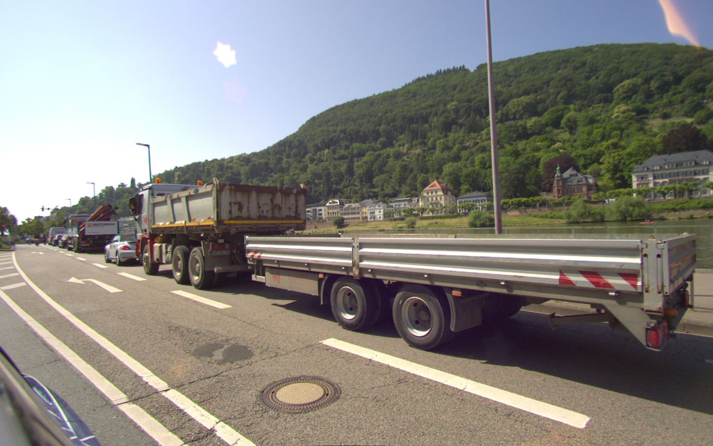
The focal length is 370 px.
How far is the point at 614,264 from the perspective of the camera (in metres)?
2.99

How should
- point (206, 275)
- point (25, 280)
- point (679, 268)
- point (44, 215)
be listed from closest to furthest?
point (679, 268), point (206, 275), point (25, 280), point (44, 215)

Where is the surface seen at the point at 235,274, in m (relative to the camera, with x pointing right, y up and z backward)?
(-3.02, -1.34, -9.68)

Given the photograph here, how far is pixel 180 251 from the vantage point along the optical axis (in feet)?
33.9

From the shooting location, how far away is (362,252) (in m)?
5.14

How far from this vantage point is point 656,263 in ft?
9.35

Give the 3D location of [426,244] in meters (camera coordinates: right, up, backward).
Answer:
(1.49, -0.43, -7.33)

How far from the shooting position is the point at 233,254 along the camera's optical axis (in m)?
9.29

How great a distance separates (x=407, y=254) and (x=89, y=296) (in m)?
8.36

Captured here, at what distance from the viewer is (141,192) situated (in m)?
13.2

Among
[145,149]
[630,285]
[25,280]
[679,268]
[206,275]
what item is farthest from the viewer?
[145,149]

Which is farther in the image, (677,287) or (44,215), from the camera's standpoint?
(44,215)

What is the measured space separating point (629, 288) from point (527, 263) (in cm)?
79

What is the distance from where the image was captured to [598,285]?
309cm

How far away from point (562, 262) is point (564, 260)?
3 cm

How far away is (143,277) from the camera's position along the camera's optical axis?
12896 mm

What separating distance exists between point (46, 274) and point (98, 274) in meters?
2.28

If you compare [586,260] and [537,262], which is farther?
[537,262]

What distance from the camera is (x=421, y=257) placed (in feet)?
14.2

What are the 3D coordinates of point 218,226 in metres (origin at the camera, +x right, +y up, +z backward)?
(-3.05, -0.10, -8.50)

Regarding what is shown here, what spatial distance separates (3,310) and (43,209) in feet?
219

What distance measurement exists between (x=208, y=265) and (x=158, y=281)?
377 cm

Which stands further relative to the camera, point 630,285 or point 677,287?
point 630,285
